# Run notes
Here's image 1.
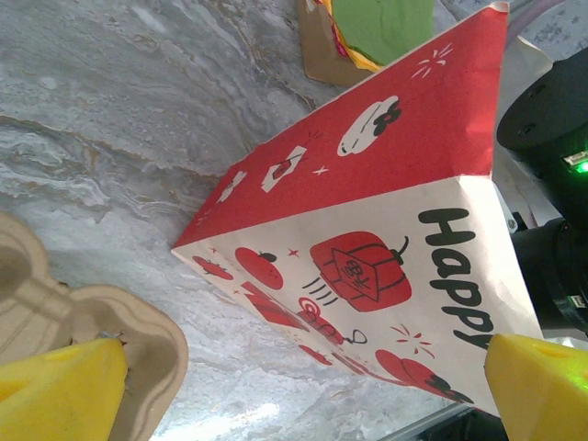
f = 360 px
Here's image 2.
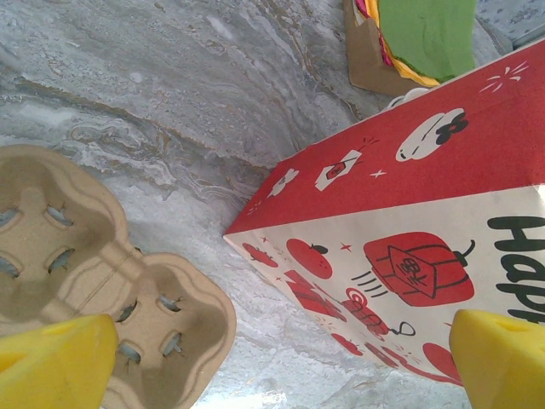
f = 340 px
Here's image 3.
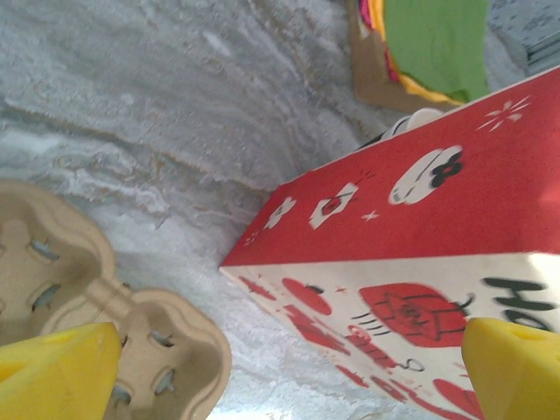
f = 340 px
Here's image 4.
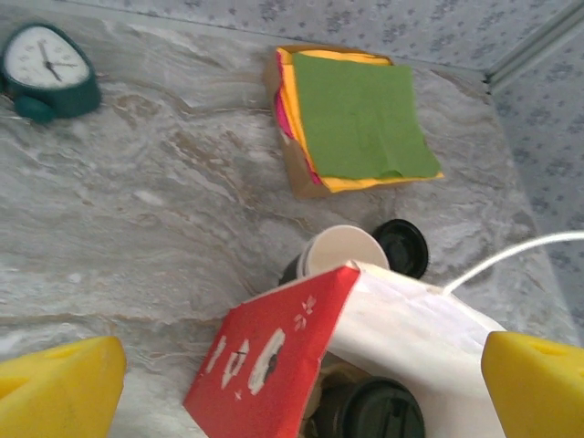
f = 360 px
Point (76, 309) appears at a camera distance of thirty-six centimetres.
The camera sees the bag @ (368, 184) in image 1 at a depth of fourteen centimetres.
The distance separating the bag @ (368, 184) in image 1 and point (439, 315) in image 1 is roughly seven centimetres.
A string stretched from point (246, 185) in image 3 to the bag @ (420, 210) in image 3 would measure twenty-two centimetres.
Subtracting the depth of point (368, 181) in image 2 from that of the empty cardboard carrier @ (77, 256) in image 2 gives five centimetres.
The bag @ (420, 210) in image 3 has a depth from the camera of fifteen centimetres.
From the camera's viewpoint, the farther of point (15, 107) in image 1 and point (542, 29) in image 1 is point (542, 29) in image 1.
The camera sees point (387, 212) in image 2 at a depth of sixteen centimetres.
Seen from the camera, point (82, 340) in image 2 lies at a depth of eight centimetres.
